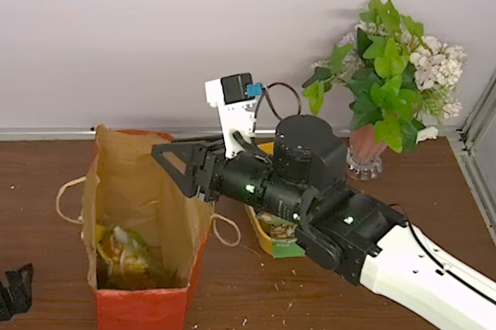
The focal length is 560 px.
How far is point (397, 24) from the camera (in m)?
0.932
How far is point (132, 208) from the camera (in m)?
1.039
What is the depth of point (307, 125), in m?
0.559
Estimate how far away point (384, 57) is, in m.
0.886
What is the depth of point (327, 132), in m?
0.549
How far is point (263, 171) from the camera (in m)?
0.612
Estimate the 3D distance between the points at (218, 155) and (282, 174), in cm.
7.6
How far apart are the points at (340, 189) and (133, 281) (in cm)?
50.4
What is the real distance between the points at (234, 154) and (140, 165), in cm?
33.6
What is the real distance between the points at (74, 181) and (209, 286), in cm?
34.1
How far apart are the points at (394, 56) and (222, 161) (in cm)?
43.8
